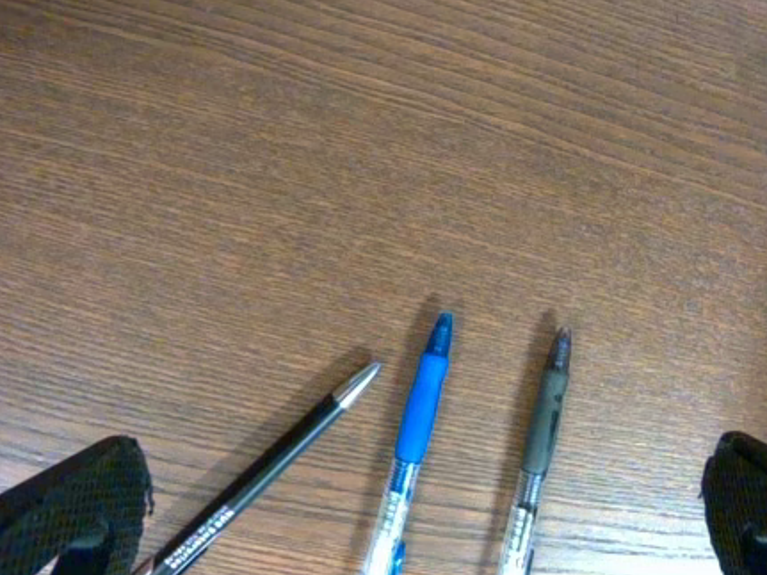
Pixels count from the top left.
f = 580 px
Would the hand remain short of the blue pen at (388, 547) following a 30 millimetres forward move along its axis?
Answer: yep
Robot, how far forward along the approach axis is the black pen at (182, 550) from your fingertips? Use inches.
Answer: 2.7 inches
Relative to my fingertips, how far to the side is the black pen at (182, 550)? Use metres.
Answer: left by 0.090 metres
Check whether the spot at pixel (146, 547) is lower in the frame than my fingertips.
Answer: yep
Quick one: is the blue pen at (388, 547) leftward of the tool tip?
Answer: yep
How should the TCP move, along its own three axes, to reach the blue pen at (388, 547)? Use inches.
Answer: left by 0.7 inches; down by 4.7 inches; forward by 3.0 inches
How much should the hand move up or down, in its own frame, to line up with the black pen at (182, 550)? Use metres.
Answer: down by 0.112 metres
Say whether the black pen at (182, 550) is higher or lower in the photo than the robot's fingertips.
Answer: lower
